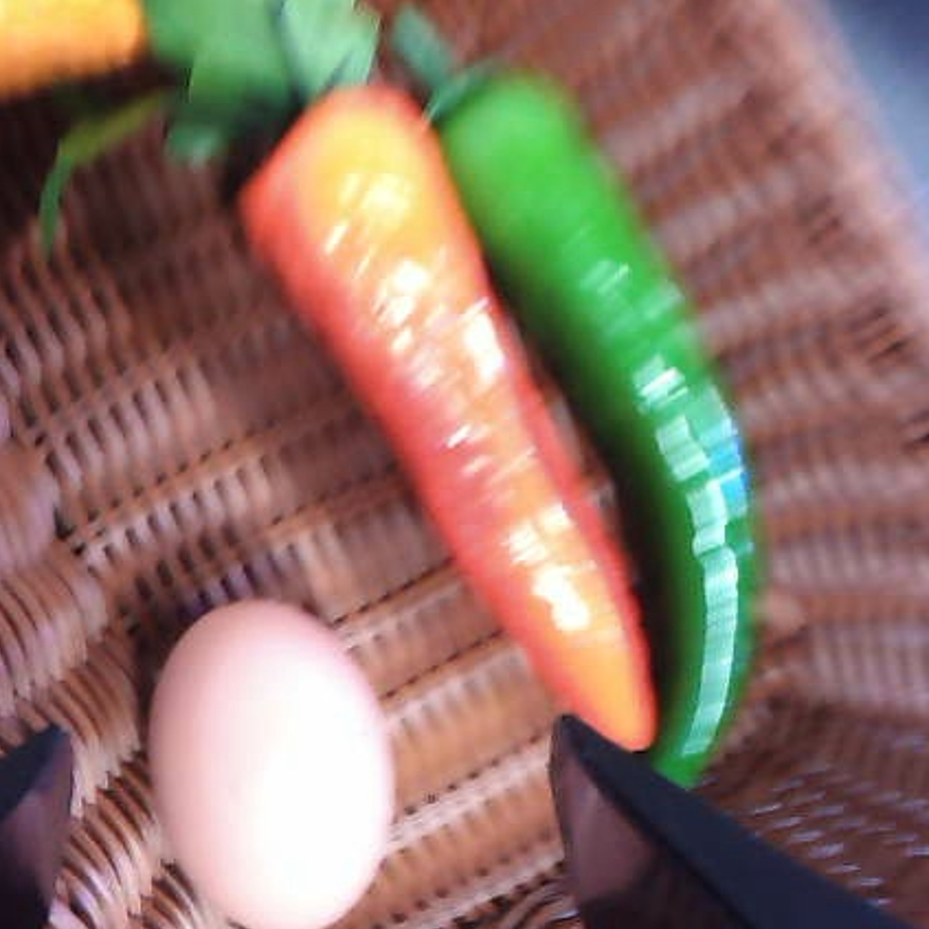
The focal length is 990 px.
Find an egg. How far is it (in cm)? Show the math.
Location: (266, 732)
Edge pixels: (152, 768), (392, 768)
Size in the image = 392 - 152 = 240 px
Physical size ~ 4.3 cm
Distance = focal length * physical size / size in the image = 990 * 4.3 / 240 = 17.7 cm
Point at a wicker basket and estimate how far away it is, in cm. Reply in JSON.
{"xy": [14, 462], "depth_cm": 19.7}
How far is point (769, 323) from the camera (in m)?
0.200
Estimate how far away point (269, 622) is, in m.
0.183
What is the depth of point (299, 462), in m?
0.212
